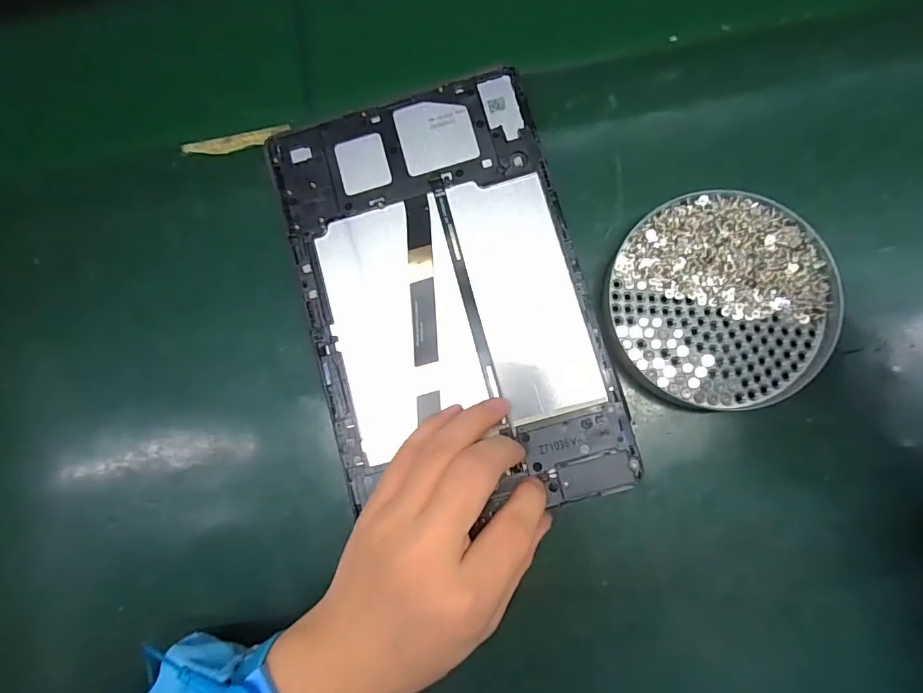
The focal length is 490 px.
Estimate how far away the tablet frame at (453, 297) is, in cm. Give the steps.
Opposite edges: (370, 108), (478, 527)
Physical size ≈ 23.6 cm
Apparent size = sqrt((478 - 370)^2 + (527 - 108)^2) = 433 px
Distance = focal length * physical size / apparent size = 490 * 23.6 / 433 = 26.7 cm
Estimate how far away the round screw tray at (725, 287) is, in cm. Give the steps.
Opposite edges: (607, 300), (843, 300)
Physical size ≈ 12.7 cm
Apparent size = 843 - 607 = 236 px
Distance = focal length * physical size / apparent size = 490 * 12.7 / 236 = 26.4 cm
